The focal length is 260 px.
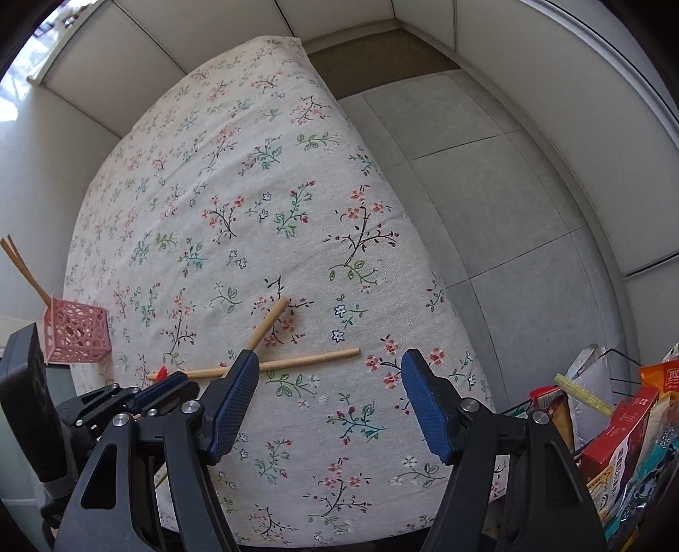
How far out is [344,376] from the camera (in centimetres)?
18.2

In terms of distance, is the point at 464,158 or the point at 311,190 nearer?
the point at 311,190

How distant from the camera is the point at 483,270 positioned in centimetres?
45.7

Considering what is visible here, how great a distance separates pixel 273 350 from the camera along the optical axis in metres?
0.200

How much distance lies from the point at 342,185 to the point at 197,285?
0.544ft

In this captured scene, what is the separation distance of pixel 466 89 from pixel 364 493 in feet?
3.021

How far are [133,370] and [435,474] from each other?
0.345 metres

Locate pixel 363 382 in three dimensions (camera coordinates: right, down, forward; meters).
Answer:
(0.023, 0.068, 0.178)

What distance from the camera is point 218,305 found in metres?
0.222

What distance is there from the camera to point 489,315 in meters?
0.439

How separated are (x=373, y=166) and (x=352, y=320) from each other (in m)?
0.142

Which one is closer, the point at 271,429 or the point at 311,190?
the point at 271,429

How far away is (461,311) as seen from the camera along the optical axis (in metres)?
0.458

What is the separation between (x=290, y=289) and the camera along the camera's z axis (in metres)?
0.205

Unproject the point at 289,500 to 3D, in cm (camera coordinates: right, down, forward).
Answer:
(-3.8, 19.1, 17.2)

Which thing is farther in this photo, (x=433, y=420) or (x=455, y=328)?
(x=455, y=328)

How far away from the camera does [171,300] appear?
0.793ft
